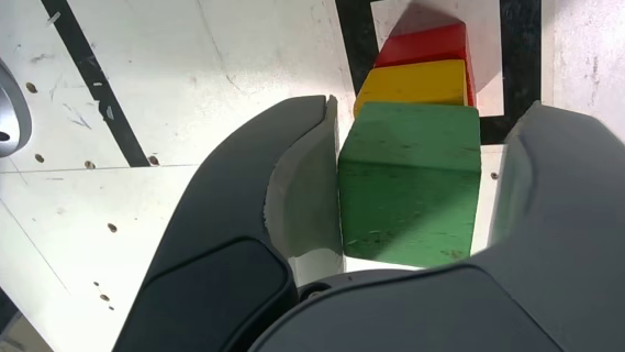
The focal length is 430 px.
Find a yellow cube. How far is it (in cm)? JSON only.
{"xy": [426, 83], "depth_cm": 16.7}
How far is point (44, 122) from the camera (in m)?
0.33
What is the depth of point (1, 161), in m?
0.37
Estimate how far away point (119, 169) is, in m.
0.33
